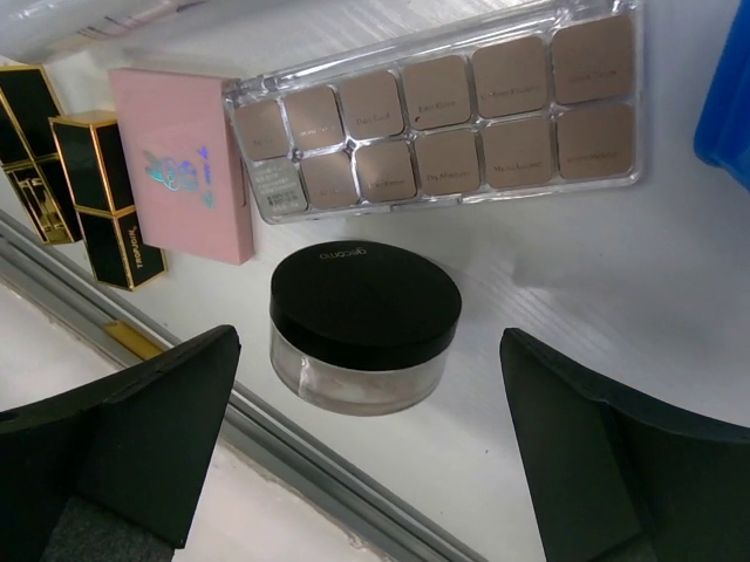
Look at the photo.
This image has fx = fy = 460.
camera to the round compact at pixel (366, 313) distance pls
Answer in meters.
Maybe 0.138 meters.
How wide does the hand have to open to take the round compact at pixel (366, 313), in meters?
Just about 0.055 meters.
